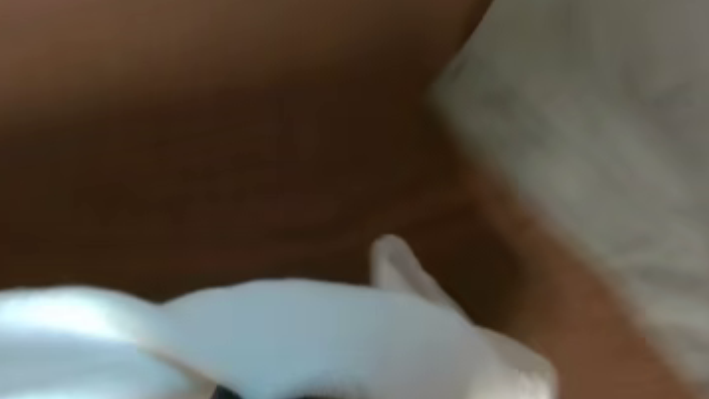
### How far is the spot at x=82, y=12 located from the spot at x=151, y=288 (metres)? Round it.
about 0.20 metres

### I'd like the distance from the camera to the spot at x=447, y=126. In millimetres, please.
about 408 millimetres

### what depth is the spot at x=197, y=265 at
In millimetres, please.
about 400 millimetres

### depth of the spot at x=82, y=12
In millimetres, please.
about 431 millimetres

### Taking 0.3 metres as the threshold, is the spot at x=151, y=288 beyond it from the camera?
yes

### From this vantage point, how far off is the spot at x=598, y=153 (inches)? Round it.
about 16 inches

